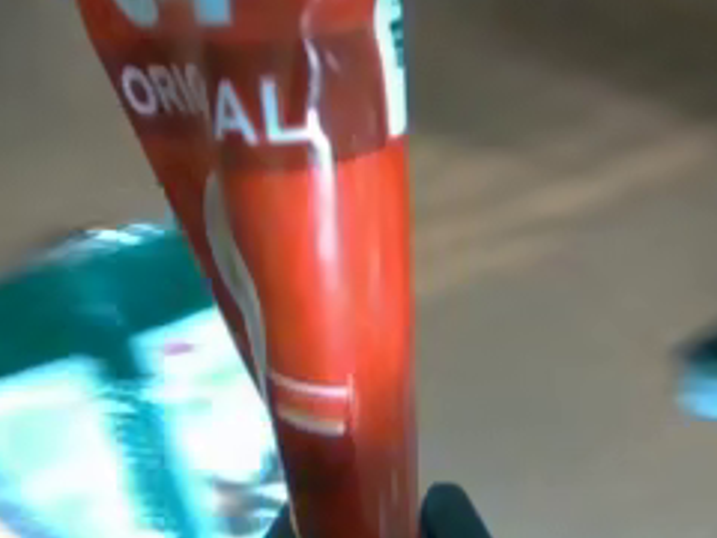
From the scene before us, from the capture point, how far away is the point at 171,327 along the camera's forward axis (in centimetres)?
38.8

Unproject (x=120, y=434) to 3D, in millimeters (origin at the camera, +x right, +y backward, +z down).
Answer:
(-90, -372, 62)

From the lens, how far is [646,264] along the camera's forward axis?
45.5 centimetres

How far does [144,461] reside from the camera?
0.372m

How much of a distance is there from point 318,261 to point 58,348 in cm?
33.4

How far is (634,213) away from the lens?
459mm

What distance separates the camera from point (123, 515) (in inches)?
14.43

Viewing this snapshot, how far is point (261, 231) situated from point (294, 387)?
0.038ft

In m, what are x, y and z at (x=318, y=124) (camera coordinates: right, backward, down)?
(-0.003, -0.061, -0.009)

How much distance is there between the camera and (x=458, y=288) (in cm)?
43.0

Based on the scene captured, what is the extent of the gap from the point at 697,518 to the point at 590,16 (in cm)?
24.1

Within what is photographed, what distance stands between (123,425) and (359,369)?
323mm

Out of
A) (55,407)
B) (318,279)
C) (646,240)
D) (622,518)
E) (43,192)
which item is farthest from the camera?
(646,240)

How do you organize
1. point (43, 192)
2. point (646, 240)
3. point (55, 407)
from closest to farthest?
1. point (55, 407)
2. point (43, 192)
3. point (646, 240)

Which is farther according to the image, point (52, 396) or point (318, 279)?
point (52, 396)

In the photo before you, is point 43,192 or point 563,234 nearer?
point 43,192

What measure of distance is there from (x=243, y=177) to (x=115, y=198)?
0.353 meters

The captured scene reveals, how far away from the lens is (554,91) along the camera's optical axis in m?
0.462

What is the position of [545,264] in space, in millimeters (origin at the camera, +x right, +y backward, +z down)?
(85, -442, -3)

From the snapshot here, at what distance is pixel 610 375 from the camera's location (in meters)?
0.439

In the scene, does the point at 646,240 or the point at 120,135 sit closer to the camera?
the point at 120,135

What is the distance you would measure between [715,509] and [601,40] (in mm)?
226

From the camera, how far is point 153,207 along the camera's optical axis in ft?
1.330
